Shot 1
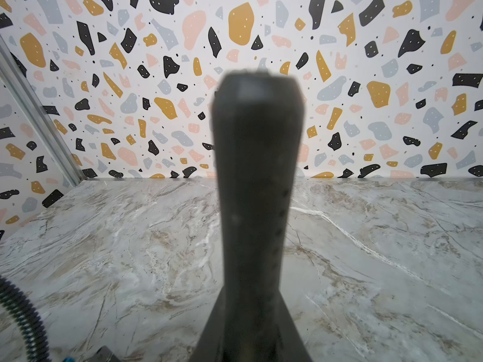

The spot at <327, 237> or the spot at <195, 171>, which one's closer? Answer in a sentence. Looking at the spot at <195, 171> and the spot at <327, 237>, what sits nearer the lens is the spot at <327, 237>.
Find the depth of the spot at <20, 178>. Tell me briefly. The depth at the spot at <20, 178> is 558 mm.
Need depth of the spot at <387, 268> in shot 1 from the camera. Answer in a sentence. Along the camera's viewing axis, the spot at <387, 268> in shot 1 is 311 mm out.
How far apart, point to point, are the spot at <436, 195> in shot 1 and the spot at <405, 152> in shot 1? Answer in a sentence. The 3D distance between the spot at <436, 195> in shot 1 and the spot at <405, 152> in shot 1 comes to 116 mm.
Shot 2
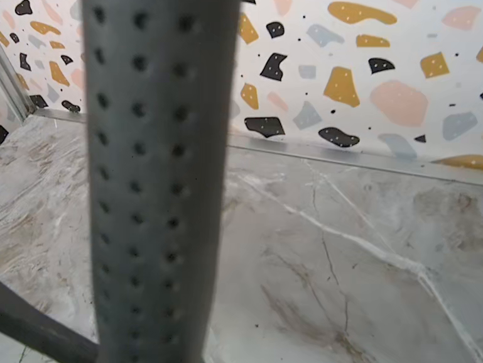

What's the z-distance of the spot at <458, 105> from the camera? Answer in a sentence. The camera sees the spot at <458, 105> at a depth of 507 mm.
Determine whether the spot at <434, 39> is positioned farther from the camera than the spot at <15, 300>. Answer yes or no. Yes
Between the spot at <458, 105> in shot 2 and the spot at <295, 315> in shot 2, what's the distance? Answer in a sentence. The distance from the spot at <458, 105> in shot 2 to the spot at <295, 315> in shot 2 is 273 mm.
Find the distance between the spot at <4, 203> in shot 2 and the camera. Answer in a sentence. The distance from the camera to the spot at <4, 203> in shot 2 is 623 mm.
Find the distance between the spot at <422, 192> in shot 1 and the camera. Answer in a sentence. The depth at the spot at <422, 192> in shot 1 is 432 mm.
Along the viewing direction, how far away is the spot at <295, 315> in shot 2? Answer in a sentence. The spot at <295, 315> in shot 2 sits 446 mm from the camera.
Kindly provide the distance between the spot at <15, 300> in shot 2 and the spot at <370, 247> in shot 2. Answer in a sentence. As the crow flies, the spot at <15, 300> in shot 2 to the spot at <370, 247> in shot 2 is 392 mm.
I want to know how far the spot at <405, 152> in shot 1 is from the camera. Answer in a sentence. The spot at <405, 152> in shot 1 is at a depth of 481 mm.
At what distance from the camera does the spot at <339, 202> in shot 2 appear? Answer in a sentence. The camera is separated from the spot at <339, 202> in shot 2 by 526 mm.
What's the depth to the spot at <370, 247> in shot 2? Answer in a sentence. The estimated depth of the spot at <370, 247> in shot 2 from the camera is 481 mm.
